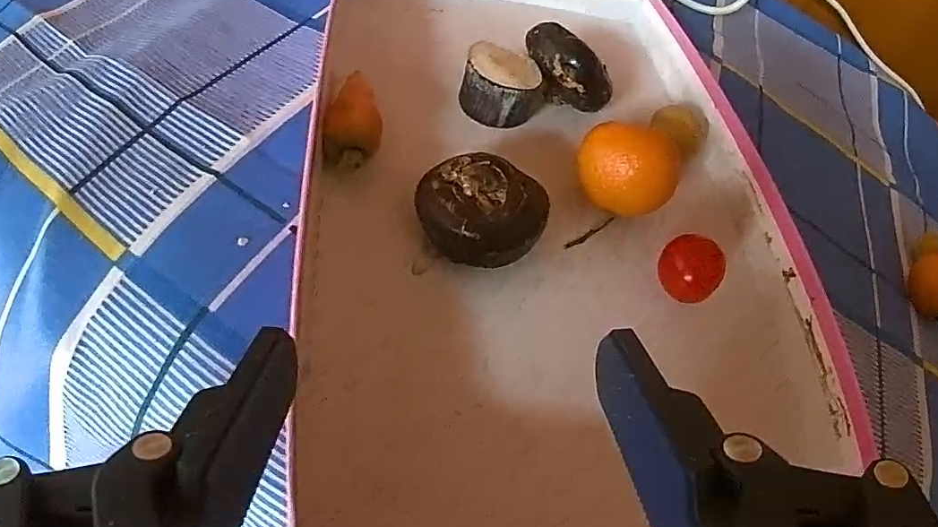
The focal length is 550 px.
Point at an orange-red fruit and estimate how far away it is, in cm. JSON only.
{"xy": [353, 121], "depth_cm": 19.7}
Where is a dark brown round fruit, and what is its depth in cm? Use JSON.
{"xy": [481, 209], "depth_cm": 17.5}
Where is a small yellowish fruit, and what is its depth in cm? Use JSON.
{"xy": [683, 125], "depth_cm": 23.4}
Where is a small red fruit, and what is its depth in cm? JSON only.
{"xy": [692, 269], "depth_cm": 18.0}
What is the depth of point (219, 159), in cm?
19.7
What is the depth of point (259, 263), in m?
0.171
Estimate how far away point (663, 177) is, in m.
0.193
